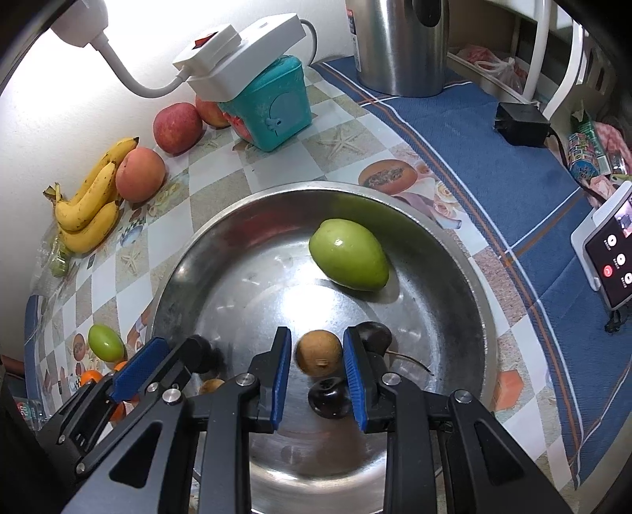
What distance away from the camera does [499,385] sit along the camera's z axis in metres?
0.116

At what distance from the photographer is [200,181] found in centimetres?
23.3

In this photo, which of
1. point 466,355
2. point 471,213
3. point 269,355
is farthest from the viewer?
point 471,213

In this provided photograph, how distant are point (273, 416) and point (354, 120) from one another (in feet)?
0.867

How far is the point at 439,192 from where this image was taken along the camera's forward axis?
6.78 inches

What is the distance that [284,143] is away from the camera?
0.228 m

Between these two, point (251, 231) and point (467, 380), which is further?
point (251, 231)

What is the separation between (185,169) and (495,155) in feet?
1.165

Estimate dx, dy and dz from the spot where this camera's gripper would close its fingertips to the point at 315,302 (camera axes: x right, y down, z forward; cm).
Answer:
(-0.1, -1.6, 3.6)

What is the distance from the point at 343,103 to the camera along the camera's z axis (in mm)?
236

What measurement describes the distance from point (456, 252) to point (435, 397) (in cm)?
8.6

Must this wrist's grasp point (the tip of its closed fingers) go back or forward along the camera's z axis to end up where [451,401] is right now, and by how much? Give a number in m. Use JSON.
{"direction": "back", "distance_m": 0.064}

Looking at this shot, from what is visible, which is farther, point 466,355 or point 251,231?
point 251,231

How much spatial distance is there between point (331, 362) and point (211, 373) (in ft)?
0.331

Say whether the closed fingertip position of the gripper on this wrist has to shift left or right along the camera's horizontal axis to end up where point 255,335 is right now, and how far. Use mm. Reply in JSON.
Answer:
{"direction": "left", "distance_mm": 44}

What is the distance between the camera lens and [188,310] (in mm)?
170

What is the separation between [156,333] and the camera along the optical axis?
0.150m

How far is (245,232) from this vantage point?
17.6 cm

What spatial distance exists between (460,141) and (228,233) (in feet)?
0.780

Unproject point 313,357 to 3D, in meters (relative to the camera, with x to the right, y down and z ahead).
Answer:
(-0.001, 0.043, 0.117)

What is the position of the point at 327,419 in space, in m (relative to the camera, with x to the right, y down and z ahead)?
(0.008, 0.096, 0.137)

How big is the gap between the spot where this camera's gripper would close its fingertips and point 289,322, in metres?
0.040

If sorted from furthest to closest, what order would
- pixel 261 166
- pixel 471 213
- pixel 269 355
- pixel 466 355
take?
pixel 261 166
pixel 471 213
pixel 466 355
pixel 269 355

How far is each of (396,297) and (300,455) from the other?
12.8 centimetres

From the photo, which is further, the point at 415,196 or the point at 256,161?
the point at 256,161

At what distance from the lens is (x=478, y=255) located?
0.150 m

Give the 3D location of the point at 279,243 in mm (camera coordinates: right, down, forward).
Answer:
(-27, -21, 182)
